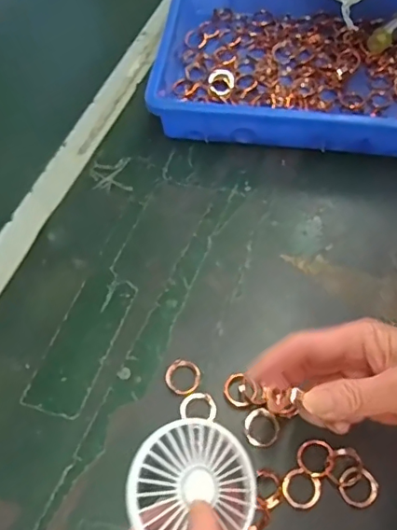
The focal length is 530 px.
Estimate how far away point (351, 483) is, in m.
0.40
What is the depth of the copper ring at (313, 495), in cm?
40.2
